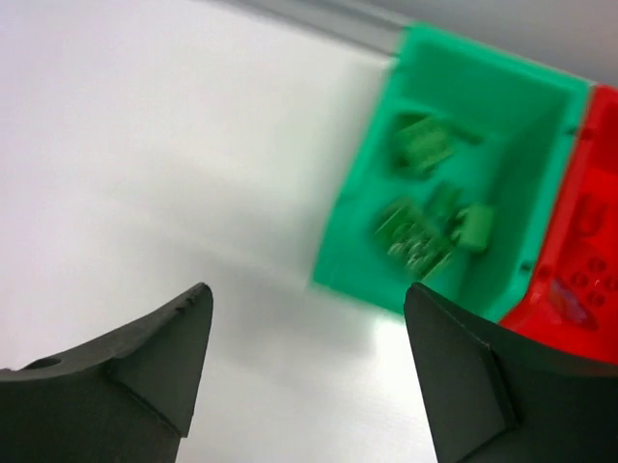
Which object, pixel (369, 435) or pixel (255, 97), has more distance to the camera?
(A) pixel (255, 97) (B) pixel (369, 435)
Answer: A
Is it pixel (559, 188) or pixel (312, 160) that's farther from the camera?
(A) pixel (312, 160) (B) pixel (559, 188)
Answer: A
What depth does the camera see pixel (239, 120) at?
(A) 6.0 inches (B) 12.7 inches (C) 26.7 inches (D) 2.9 inches
Answer: B
Is pixel (304, 252) less than 20 inches out from the lens?
(A) No (B) Yes
Answer: B
How far off is pixel (325, 424) from whoever took this picture?
(A) 11.1 inches (B) 37.8 inches (C) 20.5 inches
Answer: A
distance pixel (325, 424) and pixel (369, 435)
(A) 1.3 inches (B) 0.8 inches (C) 2.2 inches
Answer: A
